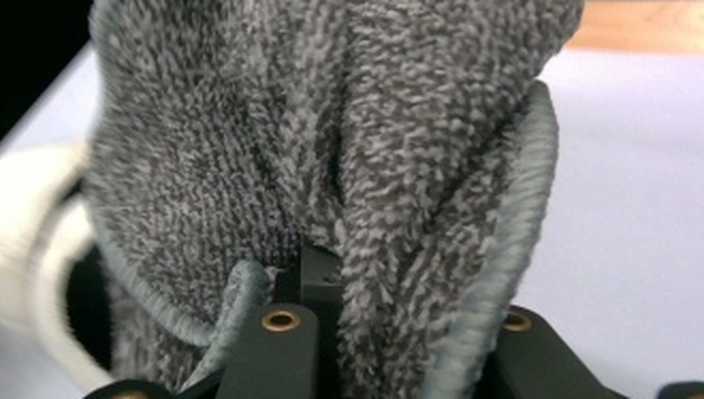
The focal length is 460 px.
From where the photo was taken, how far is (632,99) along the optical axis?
27.2 cm

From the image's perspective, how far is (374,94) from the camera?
82 millimetres

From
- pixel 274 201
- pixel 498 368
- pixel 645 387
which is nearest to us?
pixel 498 368

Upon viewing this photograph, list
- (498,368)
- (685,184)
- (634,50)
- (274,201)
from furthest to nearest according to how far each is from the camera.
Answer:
(634,50), (685,184), (274,201), (498,368)

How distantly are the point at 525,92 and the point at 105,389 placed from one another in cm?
7.8

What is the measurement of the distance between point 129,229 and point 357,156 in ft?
0.212

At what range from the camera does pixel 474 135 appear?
3.01 inches

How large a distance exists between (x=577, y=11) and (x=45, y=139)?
535 mm

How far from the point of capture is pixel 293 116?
0.289 ft

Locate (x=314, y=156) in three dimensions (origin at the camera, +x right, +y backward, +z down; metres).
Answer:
(-0.007, -0.086, -0.008)

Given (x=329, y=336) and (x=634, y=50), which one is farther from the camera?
(x=634, y=50)

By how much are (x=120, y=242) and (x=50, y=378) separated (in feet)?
0.906

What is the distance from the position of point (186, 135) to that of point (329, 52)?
4.2 cm

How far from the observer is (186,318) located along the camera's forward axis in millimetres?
99

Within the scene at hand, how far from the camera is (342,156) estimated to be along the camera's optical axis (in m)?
0.085

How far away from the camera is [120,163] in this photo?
11.8cm

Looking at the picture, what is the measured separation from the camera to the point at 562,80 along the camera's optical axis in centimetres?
29.6

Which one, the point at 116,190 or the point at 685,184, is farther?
the point at 685,184

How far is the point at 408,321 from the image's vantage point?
7.3cm

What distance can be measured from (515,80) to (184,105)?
0.233ft

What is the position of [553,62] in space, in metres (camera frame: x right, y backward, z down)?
(0.128, -0.305, -0.087)

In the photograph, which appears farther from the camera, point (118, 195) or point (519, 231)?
point (118, 195)

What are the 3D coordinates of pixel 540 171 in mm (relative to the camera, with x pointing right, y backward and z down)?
(30, -75, -4)
